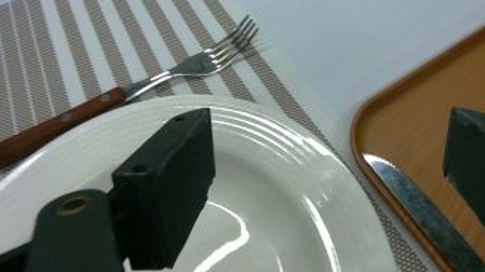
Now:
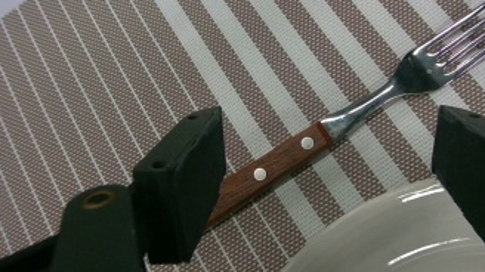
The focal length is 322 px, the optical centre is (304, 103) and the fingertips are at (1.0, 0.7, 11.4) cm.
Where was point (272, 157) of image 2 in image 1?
[82, 106]
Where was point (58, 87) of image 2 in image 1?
out of view
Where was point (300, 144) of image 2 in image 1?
[101, 97]
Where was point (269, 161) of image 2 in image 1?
[79, 109]
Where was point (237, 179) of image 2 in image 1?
[49, 119]
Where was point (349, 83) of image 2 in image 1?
[151, 66]
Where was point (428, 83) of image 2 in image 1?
[204, 70]
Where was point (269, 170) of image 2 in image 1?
[75, 114]
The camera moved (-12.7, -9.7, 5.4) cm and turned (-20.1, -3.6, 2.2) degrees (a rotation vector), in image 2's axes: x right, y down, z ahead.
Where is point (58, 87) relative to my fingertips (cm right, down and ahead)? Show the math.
In image 1: out of view, so can't triangulate
Depth: about 18.7 cm
Right of the camera: about -14.5 cm
Down from the camera: about -0.9 cm
From the fingertips = (right, down, depth) - fingertips = (-14.5, -0.9, 18.7) - (1.0, 0.7, 11.4) = (-15.5, -1.6, 7.3) cm
Between the fingers? no
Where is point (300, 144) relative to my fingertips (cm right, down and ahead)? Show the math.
In image 1: (101, 97)
Lens distortion: small
With the camera's turn undone = (101, 97) rotated by (20.1, 3.6, -2.2) degrees = (114, -11)
Disparity in x = 114 - 300 = -186 px
Pixels from centre = 114 - 304 = -190 px
Depth = (focal length * move right - pixels from centre * move ahead) / disparity = (322 * (-12.7) - (-190) * 5.4) / (-186) = (-4089.4 - (-1026)) / (-186) = -3063.4 / (-186) = 16.5 cm
Right of the camera = (x - centre x) * depth / focal length = (300 - 304) * 16.5 / 322 = -0.2 cm
Down from the camera = (y - centre y) * depth / focal length = (144 - 103) * 16.5 / 322 = 2.1 cm
From the fingertips = (right, down, depth) - fingertips = (-0.2, 2.1, 16.5) - (1.0, 0.7, 11.4) = (-1.2, 1.4, 5.1) cm
Between the fingers? no
